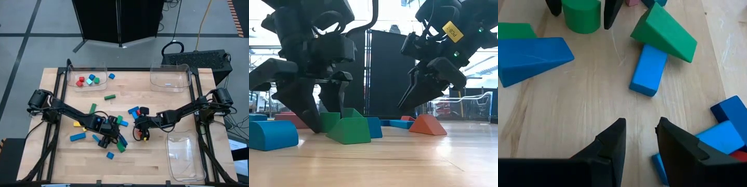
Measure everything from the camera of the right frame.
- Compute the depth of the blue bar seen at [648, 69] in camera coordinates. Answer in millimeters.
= 153
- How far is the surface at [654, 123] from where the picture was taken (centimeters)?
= 14.9
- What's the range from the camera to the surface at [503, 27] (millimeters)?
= 154
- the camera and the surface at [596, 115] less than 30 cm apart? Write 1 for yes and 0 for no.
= 1
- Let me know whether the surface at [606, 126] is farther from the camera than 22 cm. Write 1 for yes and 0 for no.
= 0
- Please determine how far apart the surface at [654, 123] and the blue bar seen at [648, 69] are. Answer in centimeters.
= 4.9
